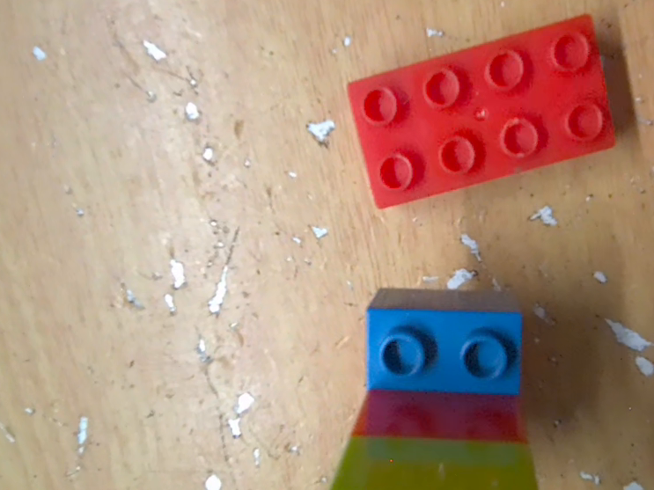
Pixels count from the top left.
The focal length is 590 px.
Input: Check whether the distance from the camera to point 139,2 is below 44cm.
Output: Yep
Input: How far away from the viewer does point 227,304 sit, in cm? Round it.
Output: The depth is 19cm.
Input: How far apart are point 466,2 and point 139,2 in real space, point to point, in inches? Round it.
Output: 4in
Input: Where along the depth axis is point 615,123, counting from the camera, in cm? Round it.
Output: Close to 16cm.
